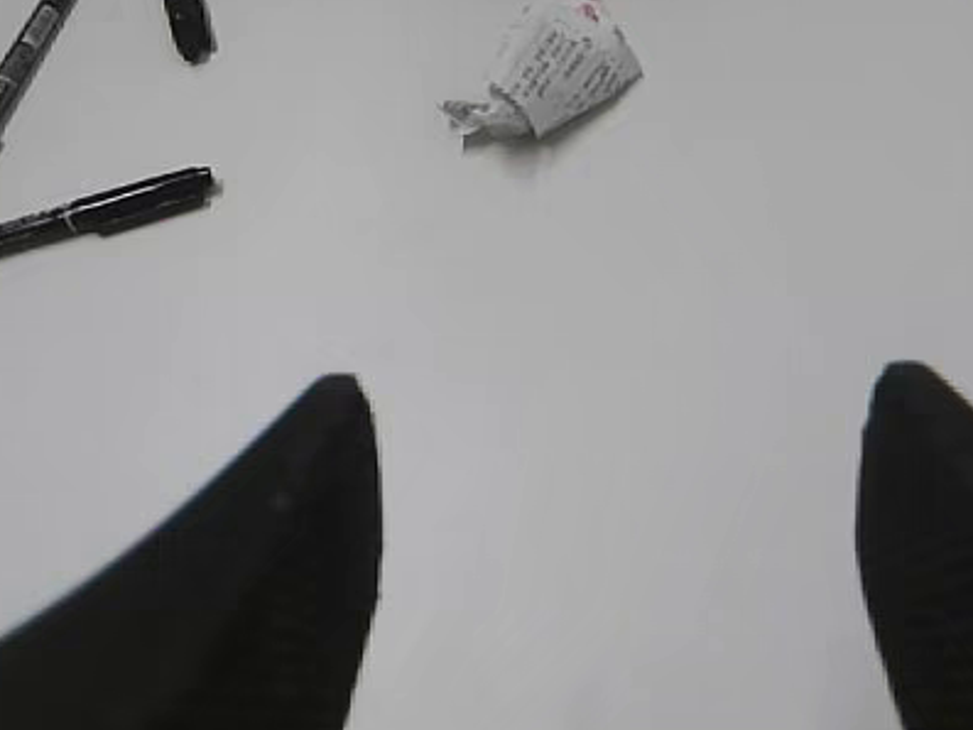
the black pen @ x=185, y=6 left/right of gripper: left
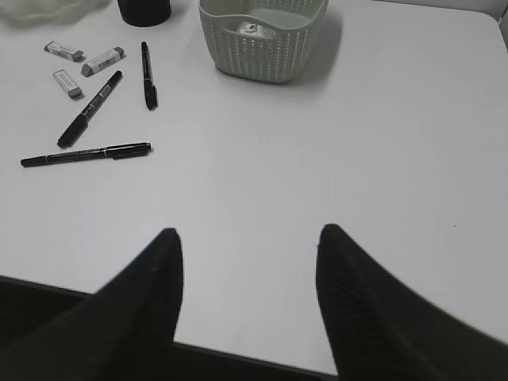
the black pen @ x=78, y=126 left/right of gripper: left
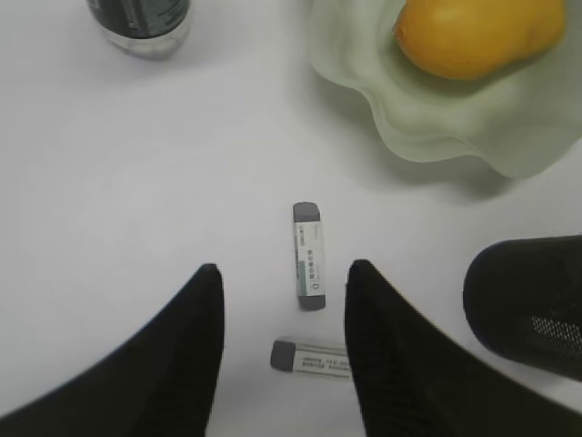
the eraser @ x=310, y=259 left/right of gripper: right
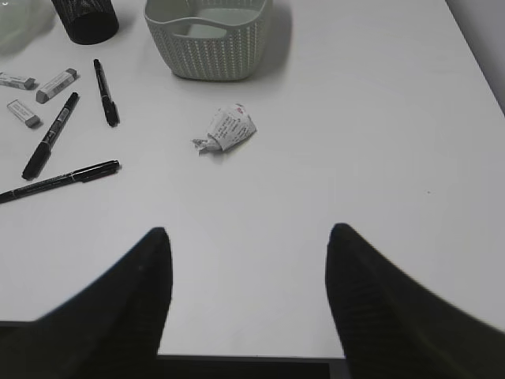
the basket @ x=207, y=39 left/right of gripper: left
